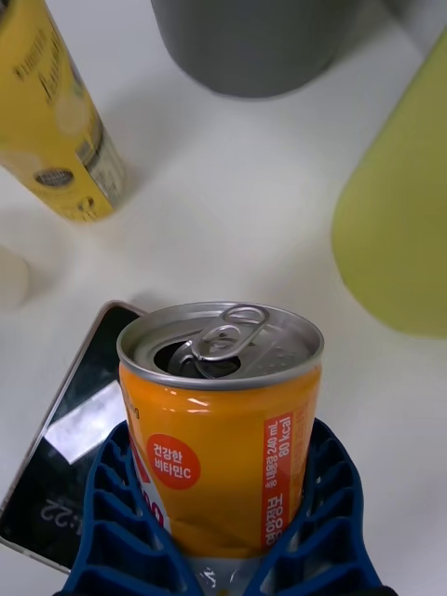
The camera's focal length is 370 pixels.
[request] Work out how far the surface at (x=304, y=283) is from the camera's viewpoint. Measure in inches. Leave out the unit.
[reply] 10.9
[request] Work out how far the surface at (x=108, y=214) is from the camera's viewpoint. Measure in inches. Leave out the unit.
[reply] 10.8
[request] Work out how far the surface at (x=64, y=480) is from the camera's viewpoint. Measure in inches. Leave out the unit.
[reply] 8.7
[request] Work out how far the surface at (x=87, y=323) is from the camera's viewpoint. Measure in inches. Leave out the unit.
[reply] 10.5
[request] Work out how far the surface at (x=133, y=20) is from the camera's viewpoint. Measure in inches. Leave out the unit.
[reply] 11.4
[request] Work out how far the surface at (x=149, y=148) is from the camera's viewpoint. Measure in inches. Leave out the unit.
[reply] 11.1
